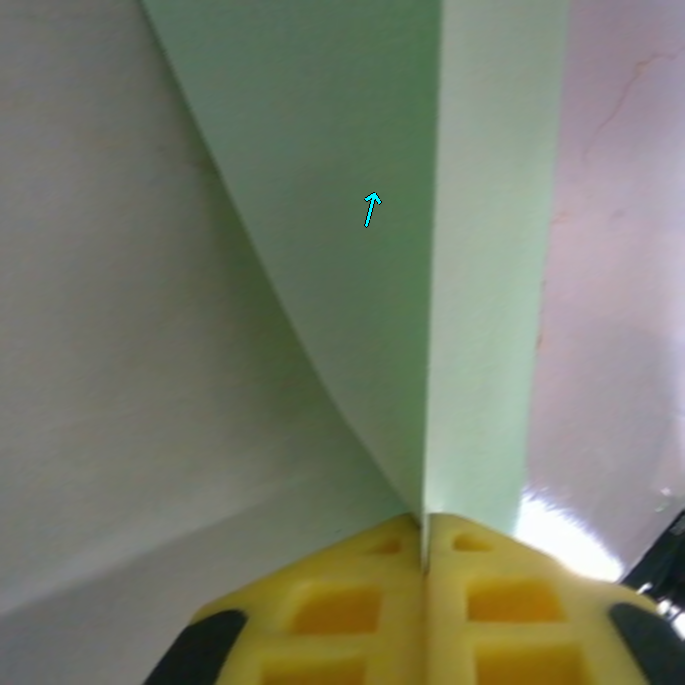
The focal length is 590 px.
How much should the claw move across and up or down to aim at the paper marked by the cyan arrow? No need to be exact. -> left 1 cm and up 5 cm
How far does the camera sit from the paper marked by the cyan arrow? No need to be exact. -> 9 cm
